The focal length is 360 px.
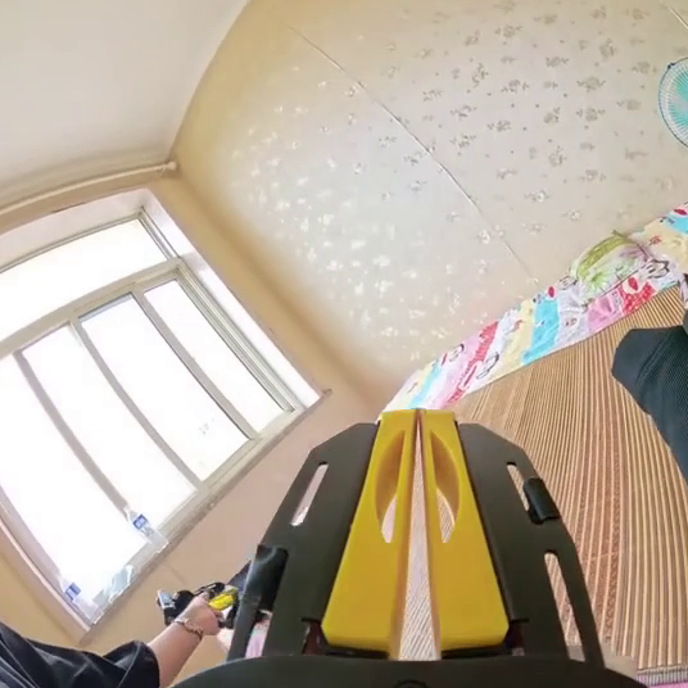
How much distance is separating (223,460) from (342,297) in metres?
1.203

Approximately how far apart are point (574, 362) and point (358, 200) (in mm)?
1536

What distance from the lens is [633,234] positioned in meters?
1.225

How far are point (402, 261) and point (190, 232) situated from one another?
1.517 meters

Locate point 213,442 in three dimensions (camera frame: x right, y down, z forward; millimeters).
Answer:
(-776, 538, 2002)

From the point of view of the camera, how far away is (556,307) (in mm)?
1259

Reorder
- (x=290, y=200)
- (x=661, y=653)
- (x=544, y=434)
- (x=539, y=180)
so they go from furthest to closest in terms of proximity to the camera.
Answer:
(x=290, y=200) → (x=539, y=180) → (x=544, y=434) → (x=661, y=653)

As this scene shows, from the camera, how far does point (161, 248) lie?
249.7 centimetres

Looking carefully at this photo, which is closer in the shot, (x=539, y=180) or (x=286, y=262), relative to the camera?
(x=539, y=180)

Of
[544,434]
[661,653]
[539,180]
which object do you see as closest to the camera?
[661,653]

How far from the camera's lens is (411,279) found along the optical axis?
1971mm

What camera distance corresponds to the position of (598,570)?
277 mm

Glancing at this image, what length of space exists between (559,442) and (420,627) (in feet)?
1.340

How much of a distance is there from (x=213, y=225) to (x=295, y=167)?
0.853 m

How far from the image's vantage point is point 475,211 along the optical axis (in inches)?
65.03

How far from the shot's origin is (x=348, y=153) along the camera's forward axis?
189.6 cm

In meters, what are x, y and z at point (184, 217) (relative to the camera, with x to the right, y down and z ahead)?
(-1.166, -0.940, 2.489)

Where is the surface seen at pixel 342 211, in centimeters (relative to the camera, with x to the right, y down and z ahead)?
(-2.8, -76.6, 205.2)

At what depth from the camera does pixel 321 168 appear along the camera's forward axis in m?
2.014

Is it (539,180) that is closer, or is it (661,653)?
(661,653)

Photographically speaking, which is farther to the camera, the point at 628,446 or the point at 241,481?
the point at 241,481

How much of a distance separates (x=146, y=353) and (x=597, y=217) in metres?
2.497

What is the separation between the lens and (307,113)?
191.4 cm
